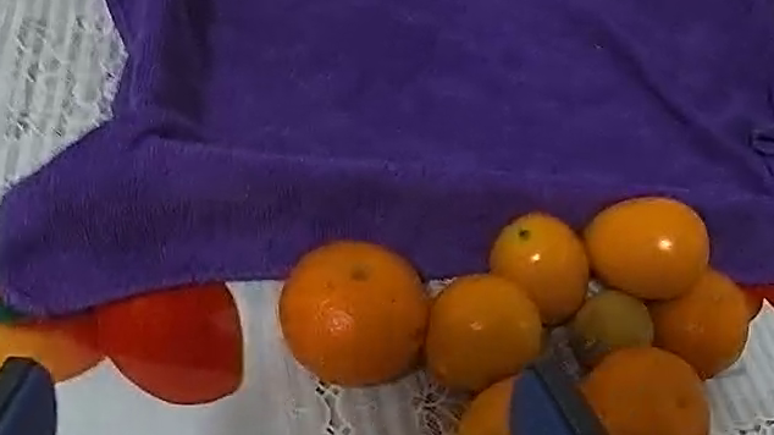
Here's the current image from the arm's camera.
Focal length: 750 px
**Question:** Suppose a calibration error shifted a marker from the orange at 353,309 to the red fruit at 176,342. In which direction is the shift, right or left?
**Answer:** left

**Question:** Filling the blank in 'the red fruit at 176,342 is to the ___ of the orange at 353,309', which word makes it false, right or left?
**Answer:** right

